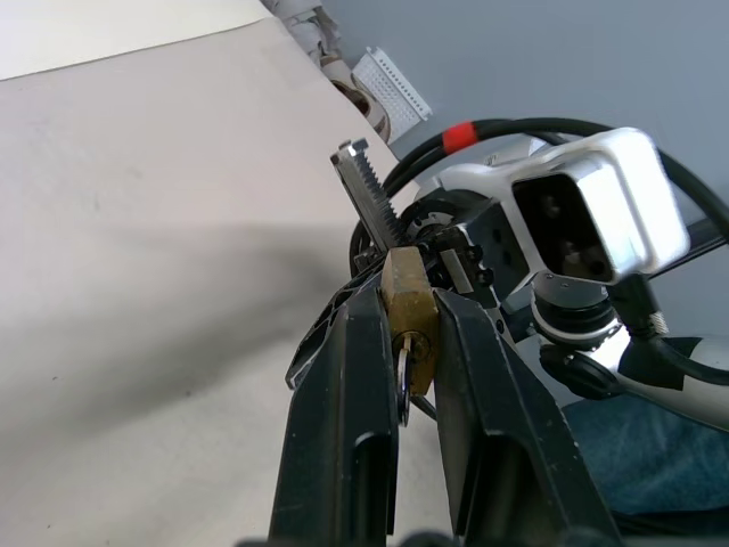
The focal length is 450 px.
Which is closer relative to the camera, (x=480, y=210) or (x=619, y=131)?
(x=619, y=131)

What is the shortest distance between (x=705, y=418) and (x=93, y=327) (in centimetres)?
35.1

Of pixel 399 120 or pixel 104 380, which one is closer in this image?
pixel 104 380

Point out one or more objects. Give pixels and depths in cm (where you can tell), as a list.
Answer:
- key ring (403, 370)
- brass padlock (408, 307): 9.1 cm

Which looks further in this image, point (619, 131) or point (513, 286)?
point (513, 286)

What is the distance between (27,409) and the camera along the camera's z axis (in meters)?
0.166

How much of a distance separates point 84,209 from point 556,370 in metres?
0.342

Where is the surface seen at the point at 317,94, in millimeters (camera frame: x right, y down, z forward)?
(-56, -219, 539)

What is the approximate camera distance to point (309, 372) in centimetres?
7.0

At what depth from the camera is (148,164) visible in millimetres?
277

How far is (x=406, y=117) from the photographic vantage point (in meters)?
1.142

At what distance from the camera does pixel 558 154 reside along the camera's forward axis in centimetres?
14.8

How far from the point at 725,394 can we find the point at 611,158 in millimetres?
223

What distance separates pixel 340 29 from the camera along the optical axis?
1.070 meters

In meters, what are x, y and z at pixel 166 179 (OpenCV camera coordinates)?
(-0.124, -0.061, 0.282)

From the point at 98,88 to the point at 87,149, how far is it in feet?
0.189

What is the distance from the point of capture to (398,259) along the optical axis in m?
0.110

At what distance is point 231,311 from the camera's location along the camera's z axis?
265mm
